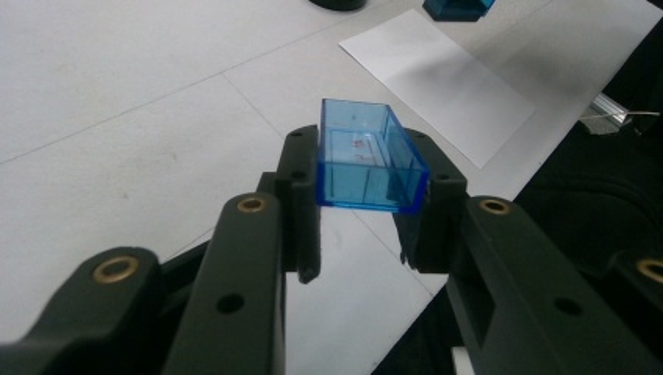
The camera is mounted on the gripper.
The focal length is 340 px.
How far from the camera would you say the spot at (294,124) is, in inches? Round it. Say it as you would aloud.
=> Nine inches
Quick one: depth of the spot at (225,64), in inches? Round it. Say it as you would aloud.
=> Nine inches
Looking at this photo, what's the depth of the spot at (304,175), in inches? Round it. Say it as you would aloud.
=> Four inches
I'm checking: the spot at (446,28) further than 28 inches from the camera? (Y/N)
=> N
